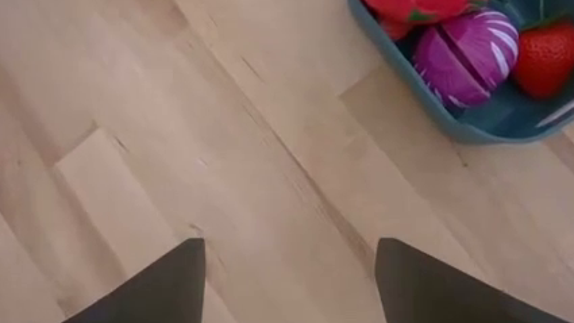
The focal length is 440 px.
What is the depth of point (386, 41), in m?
0.242
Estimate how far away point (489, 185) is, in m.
0.264
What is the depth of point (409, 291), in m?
0.088
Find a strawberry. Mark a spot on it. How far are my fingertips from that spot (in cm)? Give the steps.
Where the fingertips would meet: at (298, 252), depth: about 10.9 cm
Strawberry: at (551, 43), depth: about 23.3 cm
Ahead = object depth - fingertip depth = 23.3 - 10.9 = 12.4 cm
Right of the fingertips: about 14.8 cm
Down from the fingertips: about -9.0 cm
Straight-line distance = sqrt(ahead^2 + right^2 + down^2) = sqrt(12.4^2 + 14.8^2 + (-9.0)^2) = 21.3 cm
